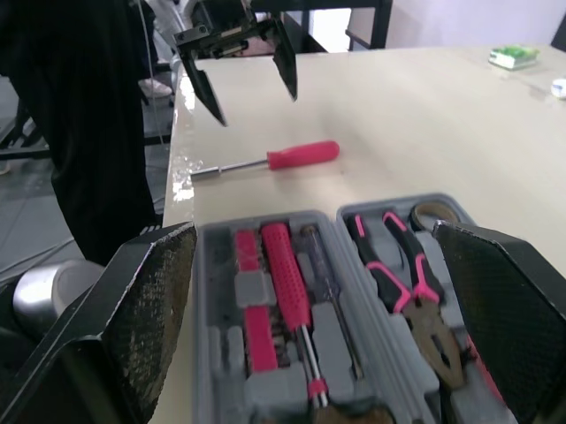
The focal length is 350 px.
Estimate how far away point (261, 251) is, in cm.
29.6
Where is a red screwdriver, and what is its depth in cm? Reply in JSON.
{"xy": [319, 152], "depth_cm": 40.4}
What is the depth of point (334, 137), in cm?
45.3
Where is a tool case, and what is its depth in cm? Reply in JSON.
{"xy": [234, 390], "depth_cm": 21.4}
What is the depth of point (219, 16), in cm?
29.6
